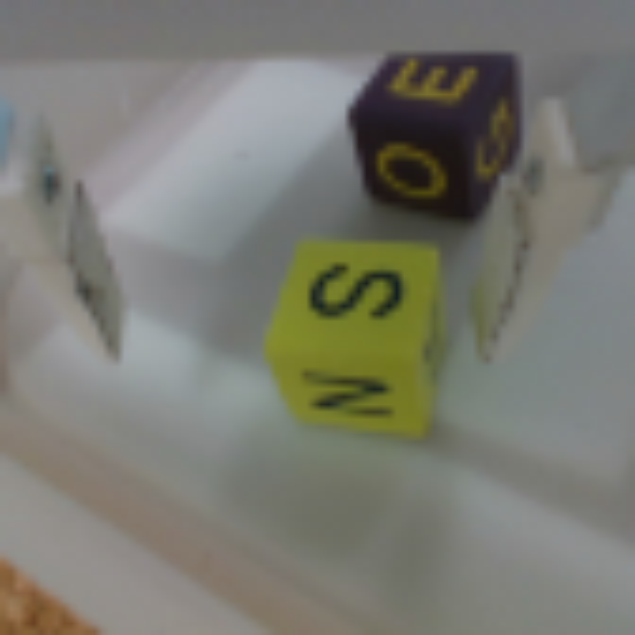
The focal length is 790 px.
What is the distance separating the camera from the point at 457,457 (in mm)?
188

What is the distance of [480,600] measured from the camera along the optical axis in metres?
0.17

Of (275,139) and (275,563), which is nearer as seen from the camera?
(275,563)

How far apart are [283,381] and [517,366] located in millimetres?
61

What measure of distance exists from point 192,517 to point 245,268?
0.252 ft

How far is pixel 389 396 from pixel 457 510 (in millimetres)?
31

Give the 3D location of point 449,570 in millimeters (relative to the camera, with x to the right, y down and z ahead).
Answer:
(27, 55, 173)

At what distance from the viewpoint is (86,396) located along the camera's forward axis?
21.6 centimetres

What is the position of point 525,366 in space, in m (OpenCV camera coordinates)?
(0.050, 0.012, 0.199)

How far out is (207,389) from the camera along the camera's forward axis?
211 mm

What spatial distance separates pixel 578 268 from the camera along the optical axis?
0.21 metres

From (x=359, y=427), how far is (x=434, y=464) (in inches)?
0.78

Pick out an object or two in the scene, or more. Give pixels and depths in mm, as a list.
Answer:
- white tray (192, 472): 197 mm
- yellow block (359, 336): 169 mm
- dark purple block (434, 132): 205 mm

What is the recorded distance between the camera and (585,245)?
218 millimetres

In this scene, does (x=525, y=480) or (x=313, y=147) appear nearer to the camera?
(x=525, y=480)

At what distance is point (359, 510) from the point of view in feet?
0.60

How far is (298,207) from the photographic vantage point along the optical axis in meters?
0.24
